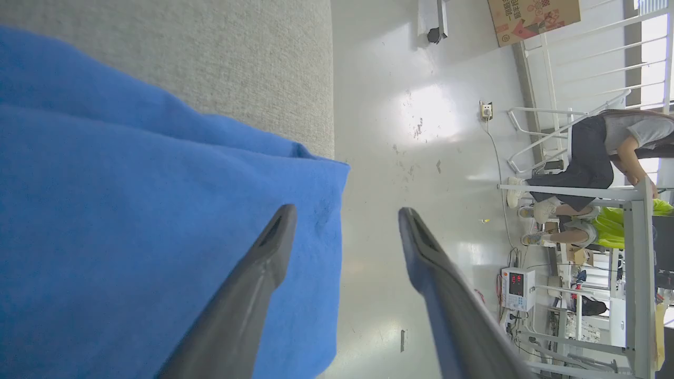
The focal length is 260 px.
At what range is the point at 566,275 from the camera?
3.22 m

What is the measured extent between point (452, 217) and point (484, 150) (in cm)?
63.8

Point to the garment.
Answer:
(131, 210)

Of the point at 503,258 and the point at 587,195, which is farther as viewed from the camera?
the point at 503,258

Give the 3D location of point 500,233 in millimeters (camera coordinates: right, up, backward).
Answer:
(1148, -321, -1805)

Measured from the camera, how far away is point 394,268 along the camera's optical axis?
0.89m

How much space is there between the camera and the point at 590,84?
2255mm

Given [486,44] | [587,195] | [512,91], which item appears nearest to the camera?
[587,195]

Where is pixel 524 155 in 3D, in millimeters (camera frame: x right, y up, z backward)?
(1673, 292, -2280)

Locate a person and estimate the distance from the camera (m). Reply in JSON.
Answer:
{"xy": [606, 152], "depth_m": 1.496}

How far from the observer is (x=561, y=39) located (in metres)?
2.19

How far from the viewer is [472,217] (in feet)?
4.70

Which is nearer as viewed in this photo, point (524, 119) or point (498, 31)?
point (498, 31)

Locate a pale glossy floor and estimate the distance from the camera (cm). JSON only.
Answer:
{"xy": [422, 132], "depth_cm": 107.1}

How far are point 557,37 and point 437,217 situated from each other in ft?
7.66

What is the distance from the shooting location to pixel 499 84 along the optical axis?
1.91m

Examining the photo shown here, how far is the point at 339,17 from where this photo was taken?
0.75 meters

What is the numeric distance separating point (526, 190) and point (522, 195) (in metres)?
0.19

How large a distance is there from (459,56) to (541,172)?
1.57 meters

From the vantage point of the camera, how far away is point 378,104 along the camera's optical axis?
879 mm
